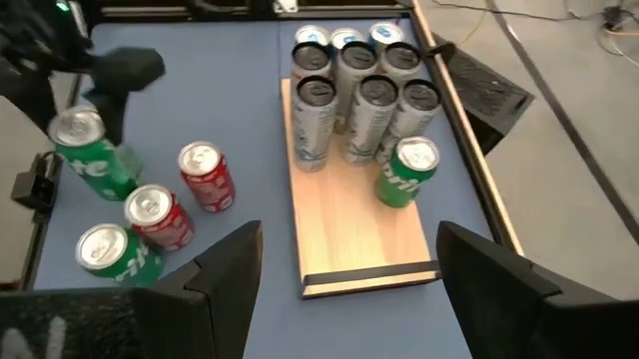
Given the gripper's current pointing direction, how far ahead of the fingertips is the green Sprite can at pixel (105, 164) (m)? Close to 0.268 metres.
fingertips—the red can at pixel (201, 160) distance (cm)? Roughly 37.7 centimetres.
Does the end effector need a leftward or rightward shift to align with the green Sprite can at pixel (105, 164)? From what I can see, left.
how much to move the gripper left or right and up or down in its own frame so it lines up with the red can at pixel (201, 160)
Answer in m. The alignment correction needed for the red can at pixel (201, 160) in the gripper's frame is 0.177 metres to the left and 0.071 metres down.
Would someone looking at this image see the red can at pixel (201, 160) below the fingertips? No.
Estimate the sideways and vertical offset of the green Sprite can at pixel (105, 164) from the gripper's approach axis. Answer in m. It's 0.270 metres to the left and 0.059 metres down.
